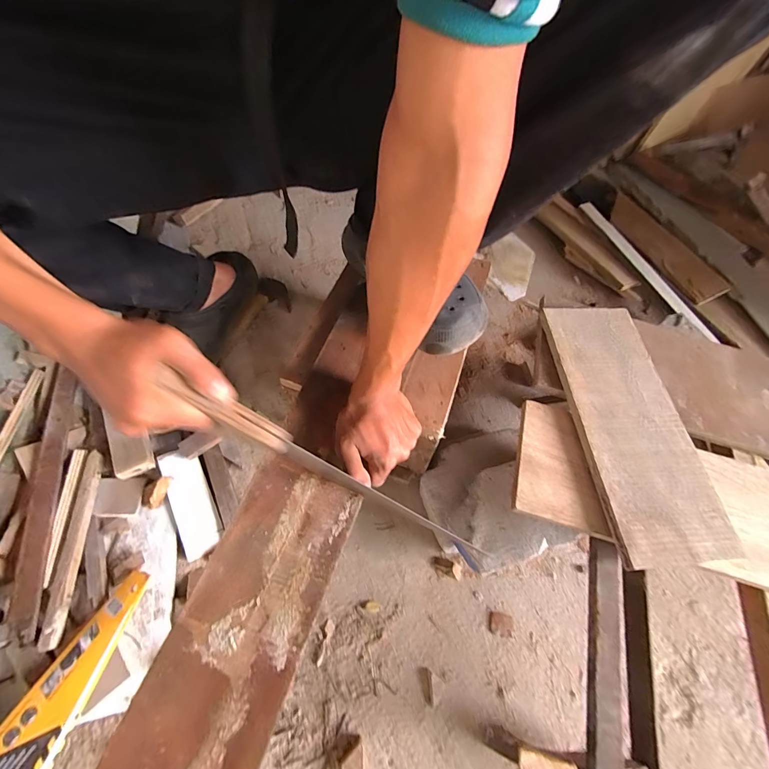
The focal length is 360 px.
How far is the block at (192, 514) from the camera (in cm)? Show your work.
Edges: (173, 452), (205, 554)
Actual span ≈ 17.5 cm
Span in pixels = √((205 − 173)² + (554 − 452)²) = 107 px
Distance from the camera = focal length × actual span ÷ span in pixels = 360 × 17.5 ÷ 107 = 58.9 cm
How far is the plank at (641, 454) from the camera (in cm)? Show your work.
Edges: (568, 308), (689, 564)
Actual span ≈ 37.6 cm
Span in pixels = √((689 − 568)² + (564 − 308)²) = 283 px
Distance from the camera = focal length × actual span ÷ span in pixels = 360 × 37.6 ÷ 283 = 47.8 cm
